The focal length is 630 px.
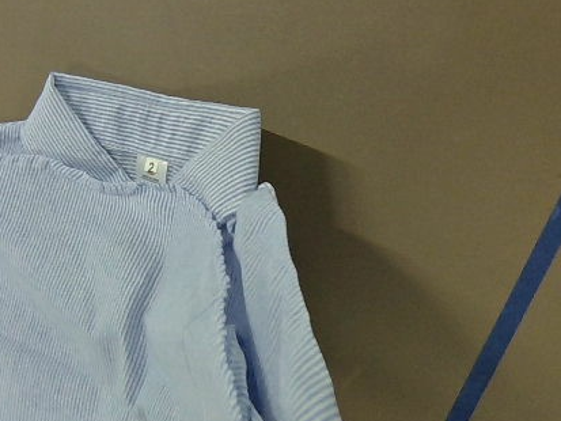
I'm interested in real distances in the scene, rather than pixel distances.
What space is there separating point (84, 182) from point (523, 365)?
25.9 centimetres

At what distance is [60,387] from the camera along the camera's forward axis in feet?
1.274

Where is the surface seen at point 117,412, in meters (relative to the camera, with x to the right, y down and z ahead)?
(-0.099, 0.122, 0.369)

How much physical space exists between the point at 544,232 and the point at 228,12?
199 mm

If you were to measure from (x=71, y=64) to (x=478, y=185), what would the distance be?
24.7 centimetres

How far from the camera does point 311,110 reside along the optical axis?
1.112 feet

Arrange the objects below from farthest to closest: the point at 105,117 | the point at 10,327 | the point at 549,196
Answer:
the point at 10,327
the point at 105,117
the point at 549,196

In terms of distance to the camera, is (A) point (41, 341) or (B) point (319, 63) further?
(A) point (41, 341)

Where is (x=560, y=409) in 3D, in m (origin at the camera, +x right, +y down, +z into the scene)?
(0.136, 0.097, 0.311)

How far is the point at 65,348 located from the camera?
1.252 feet

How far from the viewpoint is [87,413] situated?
15.06 inches

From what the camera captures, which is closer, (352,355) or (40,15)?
(352,355)

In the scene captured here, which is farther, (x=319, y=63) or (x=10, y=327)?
(x=10, y=327)

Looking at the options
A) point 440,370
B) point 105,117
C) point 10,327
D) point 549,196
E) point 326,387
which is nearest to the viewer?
point 326,387

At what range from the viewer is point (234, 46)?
0.350 m

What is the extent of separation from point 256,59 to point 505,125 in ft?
0.436

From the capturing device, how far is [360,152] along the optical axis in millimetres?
332

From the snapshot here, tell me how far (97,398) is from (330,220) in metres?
0.183

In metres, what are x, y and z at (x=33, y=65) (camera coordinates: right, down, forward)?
(-0.156, -0.091, 0.391)

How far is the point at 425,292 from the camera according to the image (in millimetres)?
327

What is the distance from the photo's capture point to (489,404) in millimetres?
321

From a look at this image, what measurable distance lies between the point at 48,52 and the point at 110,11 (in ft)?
0.165

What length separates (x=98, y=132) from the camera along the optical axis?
0.367 meters
